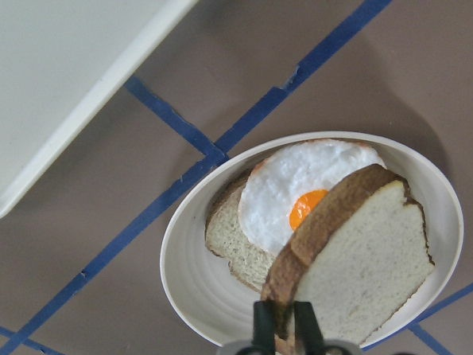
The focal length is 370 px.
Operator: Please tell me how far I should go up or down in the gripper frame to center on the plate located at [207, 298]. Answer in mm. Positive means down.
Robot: 34
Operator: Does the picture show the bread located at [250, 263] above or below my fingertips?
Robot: above
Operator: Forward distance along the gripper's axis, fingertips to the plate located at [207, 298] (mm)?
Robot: 112
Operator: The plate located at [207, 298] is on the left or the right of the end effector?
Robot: left
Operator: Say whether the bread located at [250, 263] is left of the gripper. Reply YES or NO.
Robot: YES
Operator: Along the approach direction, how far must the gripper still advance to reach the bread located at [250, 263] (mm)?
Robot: 89
